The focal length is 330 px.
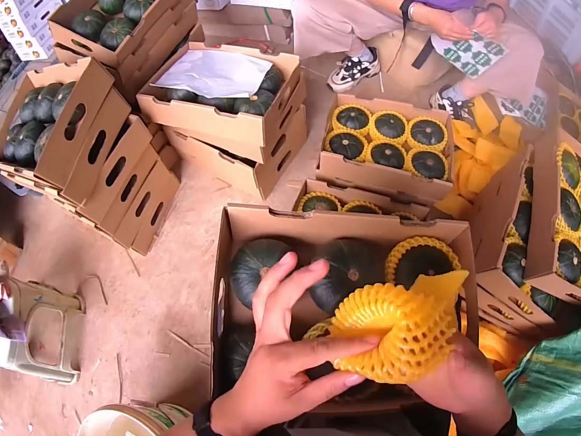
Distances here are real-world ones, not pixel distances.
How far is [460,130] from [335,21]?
0.491 m

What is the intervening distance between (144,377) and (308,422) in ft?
1.867

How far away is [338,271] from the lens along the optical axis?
1.336 feet

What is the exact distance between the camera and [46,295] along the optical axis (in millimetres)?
686

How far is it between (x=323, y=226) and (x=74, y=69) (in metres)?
0.610

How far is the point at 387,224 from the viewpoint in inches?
16.87

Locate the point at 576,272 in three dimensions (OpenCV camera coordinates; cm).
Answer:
(51.8, 10.5, 41.6)

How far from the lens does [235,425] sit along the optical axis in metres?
0.236

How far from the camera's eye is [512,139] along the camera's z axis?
83.9cm

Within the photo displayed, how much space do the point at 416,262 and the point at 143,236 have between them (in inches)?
28.40

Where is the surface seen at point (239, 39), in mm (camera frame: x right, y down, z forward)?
(-232, -745, 1216)

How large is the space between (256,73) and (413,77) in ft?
1.951

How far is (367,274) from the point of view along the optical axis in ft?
1.408

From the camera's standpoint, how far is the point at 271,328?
0.787 ft

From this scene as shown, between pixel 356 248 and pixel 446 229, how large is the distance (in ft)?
0.446

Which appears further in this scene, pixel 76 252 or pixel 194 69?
pixel 76 252

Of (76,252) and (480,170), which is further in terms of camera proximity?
(76,252)

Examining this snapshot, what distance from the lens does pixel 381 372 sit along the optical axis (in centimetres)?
20.2

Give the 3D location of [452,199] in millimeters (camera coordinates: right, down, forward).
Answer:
(459, -53, 845)

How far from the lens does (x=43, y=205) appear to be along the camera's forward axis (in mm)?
901
